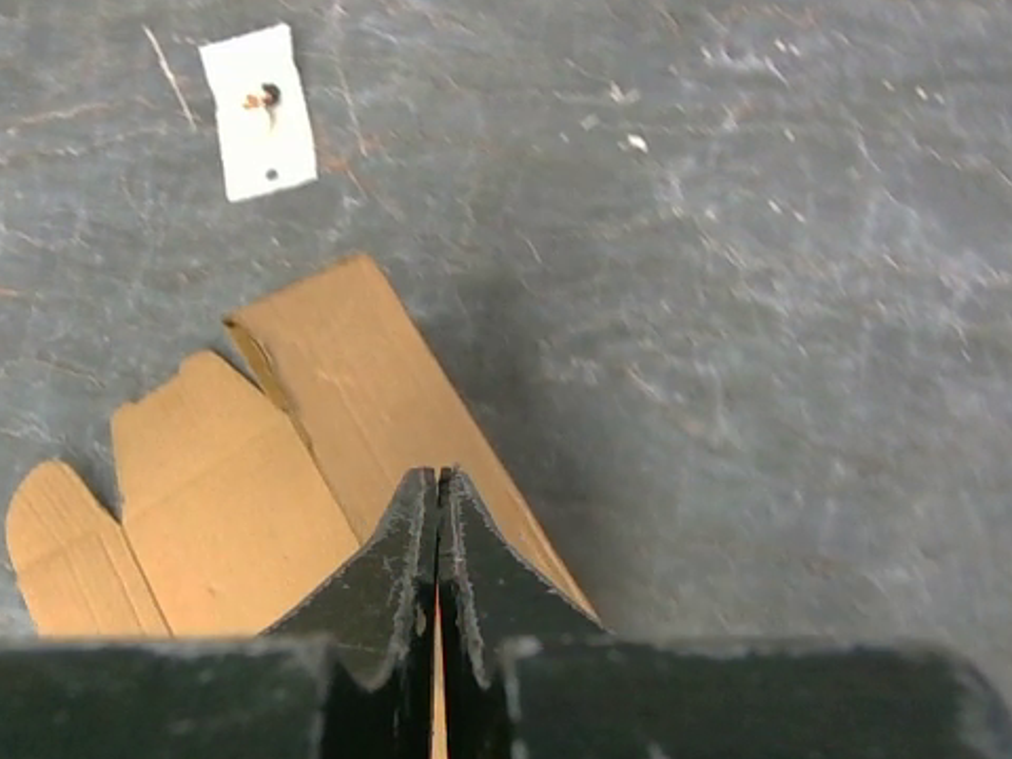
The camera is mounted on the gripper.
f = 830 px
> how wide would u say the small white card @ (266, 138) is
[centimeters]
I'd say 4.3cm.
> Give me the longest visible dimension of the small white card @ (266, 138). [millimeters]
About 77mm, I think.
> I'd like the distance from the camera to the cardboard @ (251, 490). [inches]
14.0in, roughly.
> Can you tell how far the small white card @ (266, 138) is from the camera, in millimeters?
Its depth is about 390mm.
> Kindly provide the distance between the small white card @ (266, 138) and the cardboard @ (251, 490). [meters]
approx 0.166m
